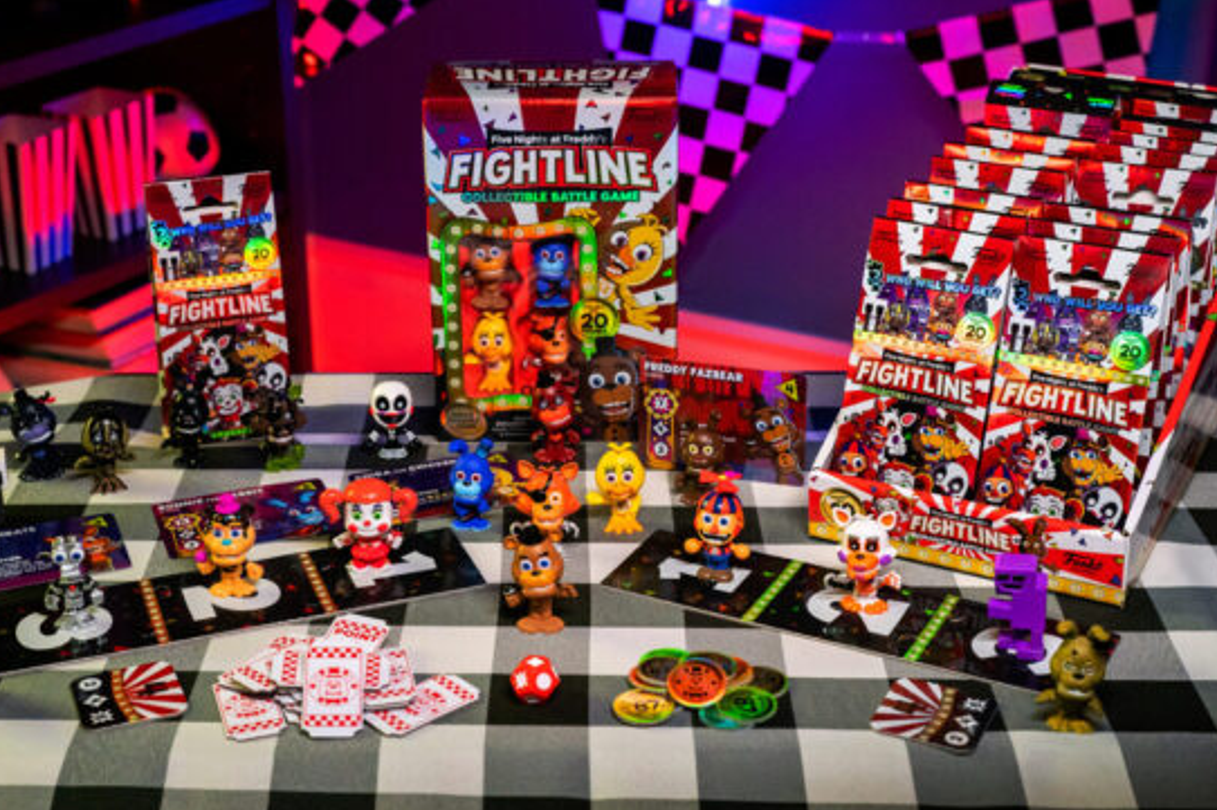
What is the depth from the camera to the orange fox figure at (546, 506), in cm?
97.7
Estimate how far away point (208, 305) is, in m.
1.075
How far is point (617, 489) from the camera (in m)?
1.117
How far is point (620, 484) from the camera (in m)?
1.117
